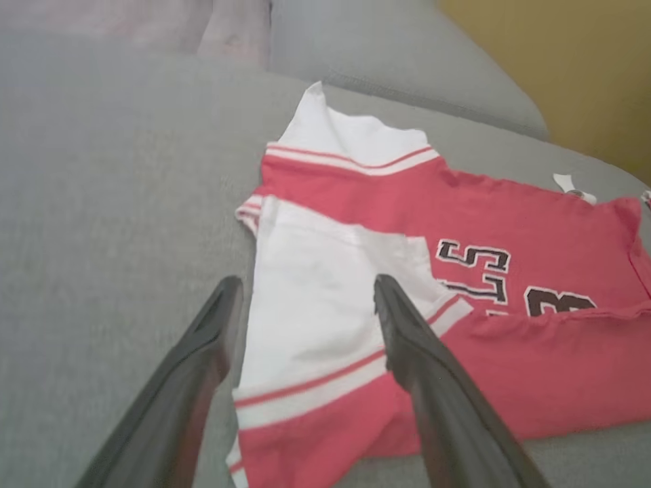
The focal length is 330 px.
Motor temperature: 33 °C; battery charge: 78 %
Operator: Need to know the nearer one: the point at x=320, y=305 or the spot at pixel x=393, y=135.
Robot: The point at x=320, y=305.
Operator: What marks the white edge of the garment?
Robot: red and white stripes
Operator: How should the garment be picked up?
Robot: Pinch the fabric gently and lift slowly
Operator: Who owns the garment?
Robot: I can't tell who owns it from the photo.
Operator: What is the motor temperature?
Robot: 33 °C
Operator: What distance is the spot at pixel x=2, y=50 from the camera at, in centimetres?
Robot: 28.4 cm.
